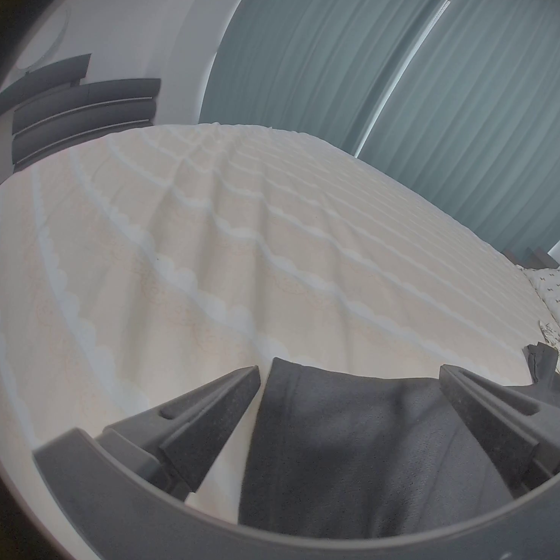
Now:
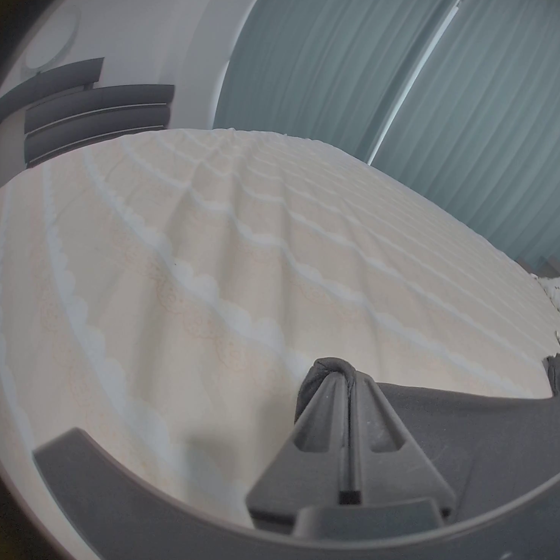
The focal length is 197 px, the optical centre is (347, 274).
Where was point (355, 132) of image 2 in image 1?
[342, 125]
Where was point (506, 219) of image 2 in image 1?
[493, 211]
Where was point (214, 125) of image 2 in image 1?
[199, 120]
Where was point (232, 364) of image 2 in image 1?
[208, 347]
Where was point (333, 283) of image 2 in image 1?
[306, 273]
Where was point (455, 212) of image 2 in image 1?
[442, 204]
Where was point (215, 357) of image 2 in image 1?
[193, 342]
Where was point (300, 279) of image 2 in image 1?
[274, 270]
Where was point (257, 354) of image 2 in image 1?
[231, 338]
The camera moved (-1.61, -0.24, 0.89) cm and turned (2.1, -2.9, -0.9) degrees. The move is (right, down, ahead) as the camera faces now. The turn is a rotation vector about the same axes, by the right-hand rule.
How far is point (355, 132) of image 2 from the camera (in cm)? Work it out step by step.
In image 1: (342, 125)
Lens distortion: too large to triangulate
Depth by eye ≈ 119.4 cm
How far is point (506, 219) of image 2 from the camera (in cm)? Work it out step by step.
In image 1: (493, 211)
Lens distortion: too large to triangulate
Depth by eye ≈ 120.7 cm
